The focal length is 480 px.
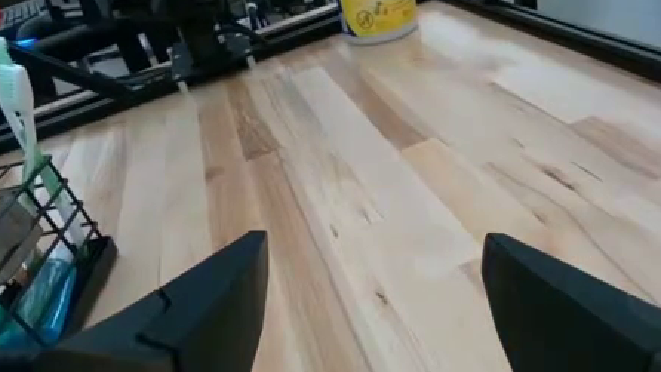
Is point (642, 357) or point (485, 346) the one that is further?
point (485, 346)

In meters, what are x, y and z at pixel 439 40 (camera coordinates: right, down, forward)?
(0.142, -0.190, 0.621)

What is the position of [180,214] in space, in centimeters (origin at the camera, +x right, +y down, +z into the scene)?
(-13.7, 2.5, 43.9)

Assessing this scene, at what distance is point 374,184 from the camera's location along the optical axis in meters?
0.399

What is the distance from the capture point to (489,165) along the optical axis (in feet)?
1.253

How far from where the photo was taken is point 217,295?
0.244ft

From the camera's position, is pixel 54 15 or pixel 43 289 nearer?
pixel 43 289

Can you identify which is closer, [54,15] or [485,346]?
[485,346]

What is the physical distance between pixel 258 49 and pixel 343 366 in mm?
569

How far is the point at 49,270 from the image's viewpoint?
347 millimetres

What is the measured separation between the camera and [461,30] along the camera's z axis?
0.630 metres

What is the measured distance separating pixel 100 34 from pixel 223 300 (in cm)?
115.8

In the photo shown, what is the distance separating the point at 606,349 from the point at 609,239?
0.262 m

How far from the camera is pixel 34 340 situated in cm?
30.6

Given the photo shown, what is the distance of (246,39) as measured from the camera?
29.00 inches

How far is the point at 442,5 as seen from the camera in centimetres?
72.9

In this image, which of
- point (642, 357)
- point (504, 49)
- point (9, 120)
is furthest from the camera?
point (504, 49)

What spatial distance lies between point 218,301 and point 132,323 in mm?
13

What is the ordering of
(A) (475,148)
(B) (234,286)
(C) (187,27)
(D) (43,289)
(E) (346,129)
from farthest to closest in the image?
(C) (187,27) > (E) (346,129) > (A) (475,148) > (D) (43,289) > (B) (234,286)

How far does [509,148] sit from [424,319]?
18.0 cm

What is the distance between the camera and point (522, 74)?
48.9 centimetres

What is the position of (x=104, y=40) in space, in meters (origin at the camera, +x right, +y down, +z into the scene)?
(-0.510, -0.328, 1.067)

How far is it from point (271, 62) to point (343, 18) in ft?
0.410
